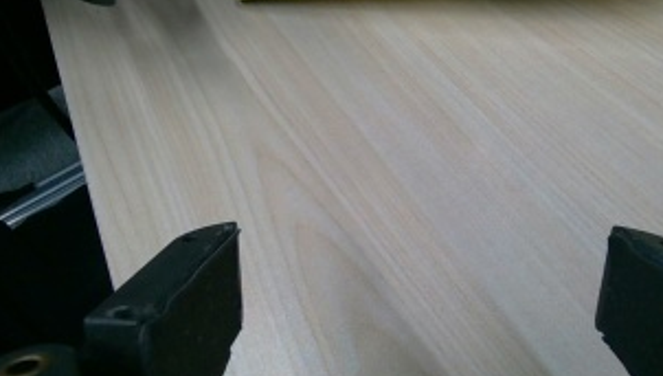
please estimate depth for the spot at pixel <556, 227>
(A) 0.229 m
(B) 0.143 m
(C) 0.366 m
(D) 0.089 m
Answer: B
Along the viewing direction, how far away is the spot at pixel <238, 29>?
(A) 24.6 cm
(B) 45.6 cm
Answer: A
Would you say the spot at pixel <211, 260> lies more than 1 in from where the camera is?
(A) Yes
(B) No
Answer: A
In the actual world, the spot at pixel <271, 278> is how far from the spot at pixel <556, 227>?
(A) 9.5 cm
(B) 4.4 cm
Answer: A
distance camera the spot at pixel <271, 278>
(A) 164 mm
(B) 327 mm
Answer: A
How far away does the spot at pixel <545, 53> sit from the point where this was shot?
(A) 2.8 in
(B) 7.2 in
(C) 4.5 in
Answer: B
